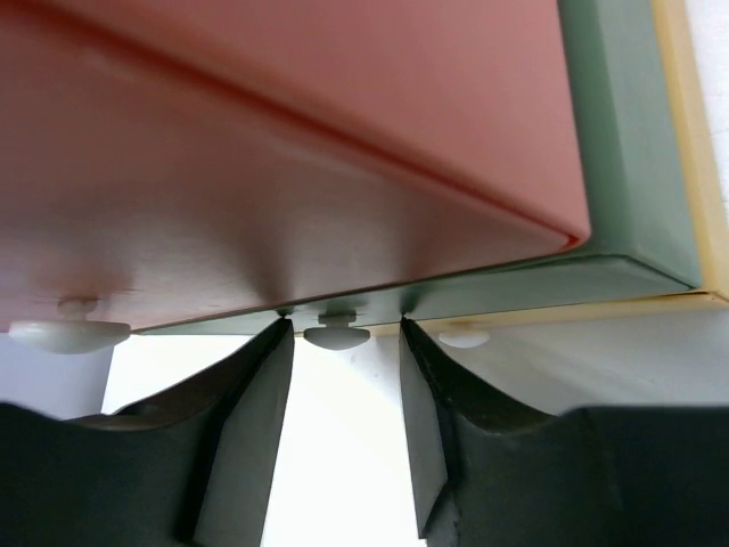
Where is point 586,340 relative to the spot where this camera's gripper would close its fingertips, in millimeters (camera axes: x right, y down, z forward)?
(104, 10, 46)

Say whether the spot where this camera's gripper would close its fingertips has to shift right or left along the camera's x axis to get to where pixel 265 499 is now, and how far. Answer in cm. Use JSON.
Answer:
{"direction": "left", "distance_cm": 1.7}

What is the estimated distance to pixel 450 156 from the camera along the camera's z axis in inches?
1.46

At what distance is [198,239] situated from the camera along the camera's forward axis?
0.05 m

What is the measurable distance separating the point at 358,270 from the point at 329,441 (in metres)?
0.26

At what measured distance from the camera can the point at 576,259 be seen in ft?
0.20

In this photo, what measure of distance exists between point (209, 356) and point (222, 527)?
40.0 cm

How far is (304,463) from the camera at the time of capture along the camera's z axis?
0.32 m

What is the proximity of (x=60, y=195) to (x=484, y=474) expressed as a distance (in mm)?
52

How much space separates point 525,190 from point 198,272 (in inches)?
1.98

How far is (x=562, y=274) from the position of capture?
0.07 m

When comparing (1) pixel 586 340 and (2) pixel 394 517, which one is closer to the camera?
(1) pixel 586 340

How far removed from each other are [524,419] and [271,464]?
0.07m

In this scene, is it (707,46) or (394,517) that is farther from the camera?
(394,517)

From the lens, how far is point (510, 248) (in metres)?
0.06

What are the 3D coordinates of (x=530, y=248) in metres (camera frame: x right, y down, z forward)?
(0.021, -0.004, 0.058)

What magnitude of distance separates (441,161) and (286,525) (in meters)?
0.36

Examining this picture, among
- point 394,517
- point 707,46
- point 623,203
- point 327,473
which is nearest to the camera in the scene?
point 623,203

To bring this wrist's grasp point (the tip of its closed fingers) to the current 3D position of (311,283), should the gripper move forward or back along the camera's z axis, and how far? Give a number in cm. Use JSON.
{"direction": "back", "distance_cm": 6.8}

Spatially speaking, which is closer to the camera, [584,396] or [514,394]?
[584,396]

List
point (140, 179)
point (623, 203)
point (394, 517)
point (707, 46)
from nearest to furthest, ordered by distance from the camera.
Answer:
point (140, 179), point (623, 203), point (707, 46), point (394, 517)

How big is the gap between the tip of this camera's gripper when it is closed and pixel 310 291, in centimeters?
6.1

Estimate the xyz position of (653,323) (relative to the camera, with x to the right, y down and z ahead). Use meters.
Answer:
(0.116, 0.017, 0.177)

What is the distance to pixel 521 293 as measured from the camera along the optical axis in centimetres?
9.3

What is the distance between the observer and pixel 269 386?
0.11 meters

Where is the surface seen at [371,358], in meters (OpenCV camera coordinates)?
(0.005, 0.050, 0.287)

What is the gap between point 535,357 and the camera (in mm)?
211
